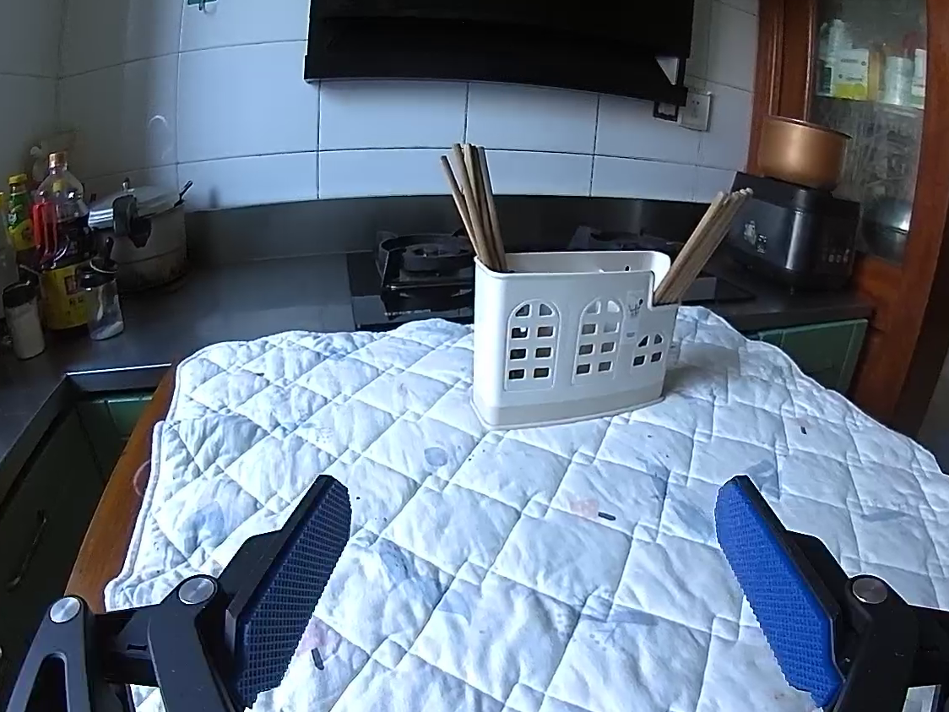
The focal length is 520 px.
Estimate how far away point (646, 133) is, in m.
1.27
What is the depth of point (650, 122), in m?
1.26
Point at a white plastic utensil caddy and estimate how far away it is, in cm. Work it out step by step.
Pixel: (570, 330)
Edge pixels: (572, 251), (576, 419)
Span in the image = √((576 - 572)² + (419 - 251)²) = 168 px
Actual span ≈ 15.9 cm
Depth = focal length × actual span / span in the image = 520 × 15.9 / 168 = 49.2 cm
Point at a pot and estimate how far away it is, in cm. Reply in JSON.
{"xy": [143, 220], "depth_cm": 71.8}
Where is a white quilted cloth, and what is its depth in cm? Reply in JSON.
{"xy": [551, 692], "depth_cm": 22.7}
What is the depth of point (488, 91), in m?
1.09
